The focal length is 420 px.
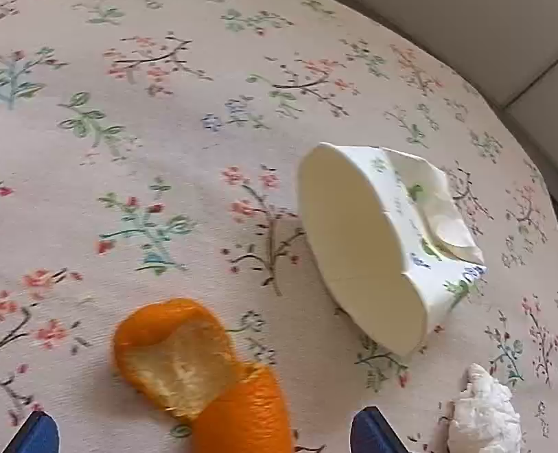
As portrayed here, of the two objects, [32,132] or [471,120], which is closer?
[32,132]

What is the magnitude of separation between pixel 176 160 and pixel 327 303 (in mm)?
89

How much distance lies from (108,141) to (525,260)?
0.275 meters

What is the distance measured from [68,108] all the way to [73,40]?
53mm

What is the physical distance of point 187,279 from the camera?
156mm

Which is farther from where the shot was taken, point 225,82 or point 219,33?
point 219,33

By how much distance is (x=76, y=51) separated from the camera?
0.190 meters

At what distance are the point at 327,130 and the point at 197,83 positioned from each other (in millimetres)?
74

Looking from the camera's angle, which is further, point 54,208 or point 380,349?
point 380,349

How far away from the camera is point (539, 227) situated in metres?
0.305

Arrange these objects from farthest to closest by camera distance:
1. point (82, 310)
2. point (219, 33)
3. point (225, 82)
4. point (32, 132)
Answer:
1. point (219, 33)
2. point (225, 82)
3. point (32, 132)
4. point (82, 310)

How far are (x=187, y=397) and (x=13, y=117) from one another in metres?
0.143

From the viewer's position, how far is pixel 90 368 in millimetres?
125

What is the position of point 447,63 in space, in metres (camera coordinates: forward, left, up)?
(0.808, -0.366, 0.356)

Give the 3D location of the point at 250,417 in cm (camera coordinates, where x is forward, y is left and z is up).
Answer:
(11.8, 0.8, -5.7)

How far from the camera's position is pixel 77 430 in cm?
11.4

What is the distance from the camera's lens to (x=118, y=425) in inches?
4.73

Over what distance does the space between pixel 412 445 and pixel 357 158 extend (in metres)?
0.124

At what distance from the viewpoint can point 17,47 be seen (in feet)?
0.585

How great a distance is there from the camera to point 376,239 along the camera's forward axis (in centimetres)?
15.4

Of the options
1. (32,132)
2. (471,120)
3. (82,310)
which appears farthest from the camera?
(471,120)

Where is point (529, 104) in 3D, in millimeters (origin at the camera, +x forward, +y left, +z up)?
(784, -553, 287)

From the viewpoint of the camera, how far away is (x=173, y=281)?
0.153 m
